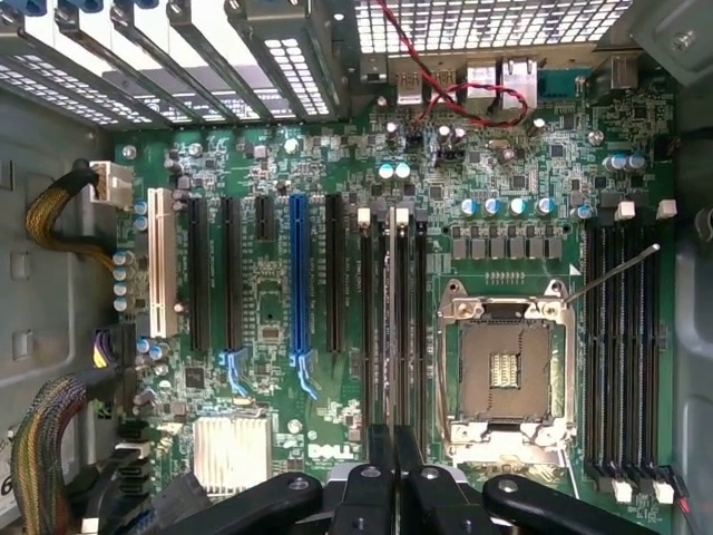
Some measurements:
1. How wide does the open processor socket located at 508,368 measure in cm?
Best guess: 7.8cm.
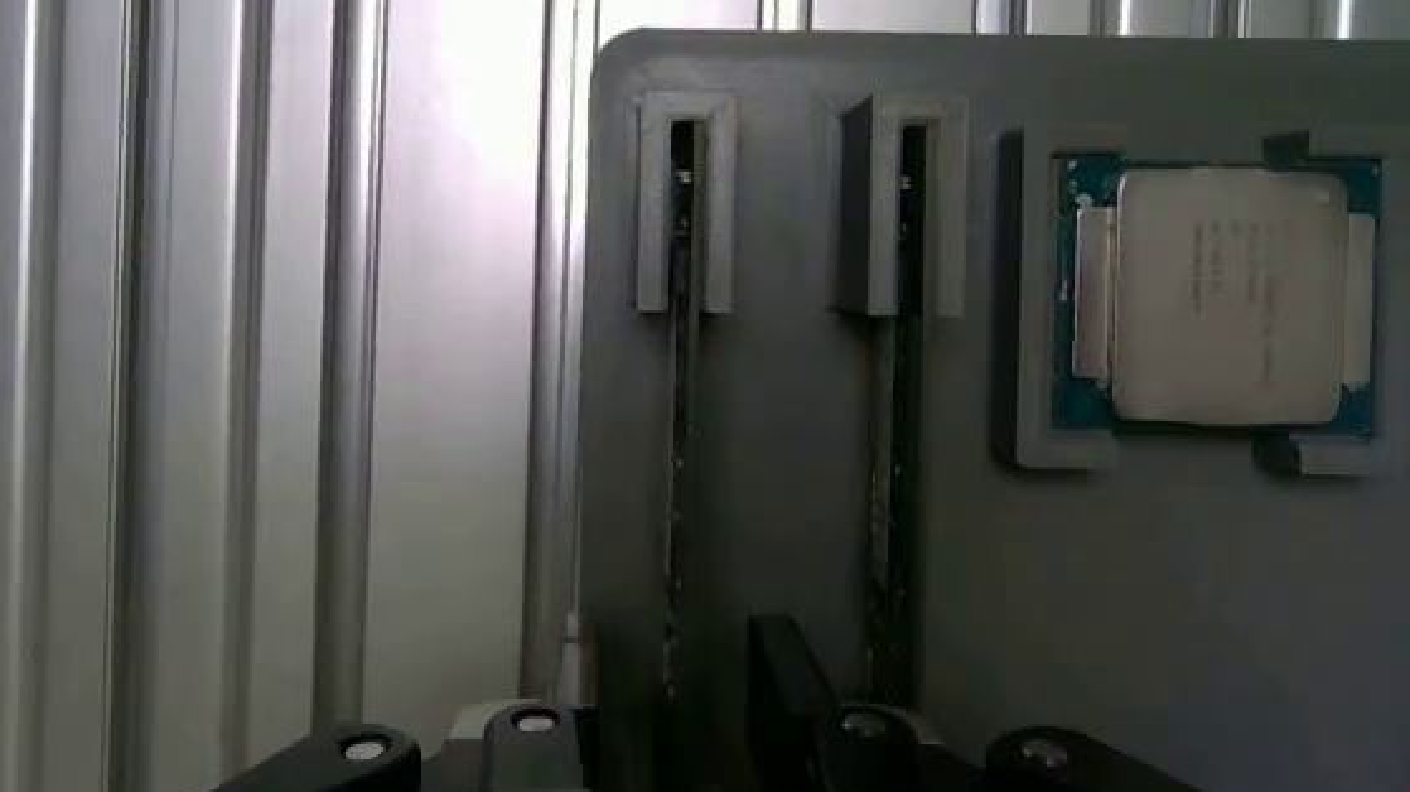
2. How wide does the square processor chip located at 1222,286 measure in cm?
Best guess: 5.1cm.
